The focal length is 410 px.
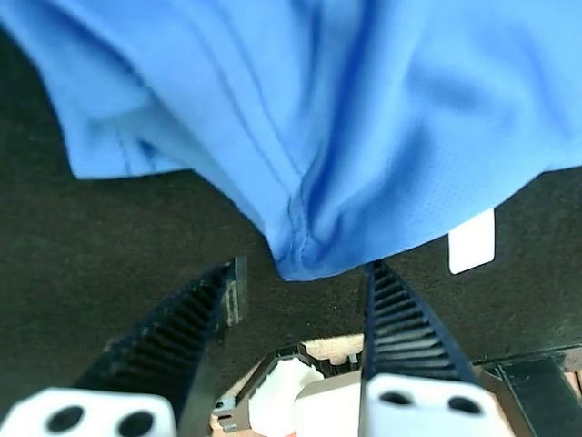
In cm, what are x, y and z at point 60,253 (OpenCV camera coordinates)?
(-9.0, 1.7, 16.9)

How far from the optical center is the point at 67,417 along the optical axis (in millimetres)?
72

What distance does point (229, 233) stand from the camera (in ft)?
0.56

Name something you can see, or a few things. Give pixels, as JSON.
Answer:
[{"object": "blue fabric shirt", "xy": [364, 137]}]

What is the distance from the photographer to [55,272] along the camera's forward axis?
17.5cm

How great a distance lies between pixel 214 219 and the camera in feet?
0.55

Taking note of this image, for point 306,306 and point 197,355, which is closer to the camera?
point 197,355

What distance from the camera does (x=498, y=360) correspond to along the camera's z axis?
267mm

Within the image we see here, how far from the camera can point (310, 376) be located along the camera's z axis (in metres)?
0.22

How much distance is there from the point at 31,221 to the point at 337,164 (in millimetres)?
117

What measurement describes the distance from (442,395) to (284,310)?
129 millimetres

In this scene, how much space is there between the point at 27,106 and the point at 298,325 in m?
0.15

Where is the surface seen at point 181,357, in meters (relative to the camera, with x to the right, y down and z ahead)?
(-0.022, 0.032, 0.092)

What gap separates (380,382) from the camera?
0.08 metres

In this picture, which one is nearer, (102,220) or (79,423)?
(79,423)

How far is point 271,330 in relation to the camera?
21.0cm

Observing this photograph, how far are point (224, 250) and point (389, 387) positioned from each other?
0.11 m

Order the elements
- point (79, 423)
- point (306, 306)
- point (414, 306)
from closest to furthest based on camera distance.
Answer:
point (79, 423) → point (414, 306) → point (306, 306)
